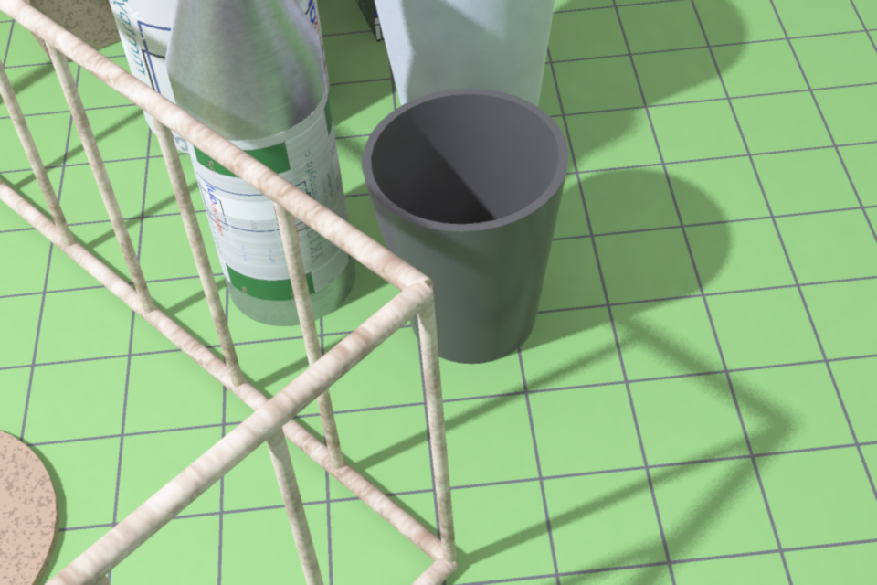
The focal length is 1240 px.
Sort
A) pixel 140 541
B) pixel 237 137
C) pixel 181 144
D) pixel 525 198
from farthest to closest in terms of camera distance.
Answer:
pixel 181 144, pixel 525 198, pixel 237 137, pixel 140 541

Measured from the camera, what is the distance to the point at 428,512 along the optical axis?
40.9cm

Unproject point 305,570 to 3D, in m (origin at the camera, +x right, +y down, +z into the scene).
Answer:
(-0.034, 0.072, 0.320)

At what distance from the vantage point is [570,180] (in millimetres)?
506

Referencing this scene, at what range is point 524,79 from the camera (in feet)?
1.574

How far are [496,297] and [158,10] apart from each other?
17.1cm

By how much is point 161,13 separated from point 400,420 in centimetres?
17.7

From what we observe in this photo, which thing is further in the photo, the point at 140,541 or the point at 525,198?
the point at 525,198

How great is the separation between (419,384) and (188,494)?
0.627 ft

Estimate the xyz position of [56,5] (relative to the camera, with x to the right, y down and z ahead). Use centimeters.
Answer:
(-17.0, -12.8, 55.1)

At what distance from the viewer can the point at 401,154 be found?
0.426 metres

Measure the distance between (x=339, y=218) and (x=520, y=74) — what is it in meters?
0.190

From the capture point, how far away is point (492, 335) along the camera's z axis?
1.419ft

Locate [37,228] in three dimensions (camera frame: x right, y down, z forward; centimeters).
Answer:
(-16.1, -2.6, 49.7)

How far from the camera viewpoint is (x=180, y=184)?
362mm

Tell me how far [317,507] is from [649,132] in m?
0.219

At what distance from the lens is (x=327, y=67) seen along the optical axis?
0.561 meters

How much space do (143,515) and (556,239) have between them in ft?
0.865

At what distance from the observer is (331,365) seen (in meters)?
0.276

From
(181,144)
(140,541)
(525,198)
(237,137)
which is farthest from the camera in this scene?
(181,144)

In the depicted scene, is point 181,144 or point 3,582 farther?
point 181,144

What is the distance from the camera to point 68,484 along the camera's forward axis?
0.423 m

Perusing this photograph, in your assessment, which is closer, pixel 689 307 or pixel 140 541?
pixel 140 541
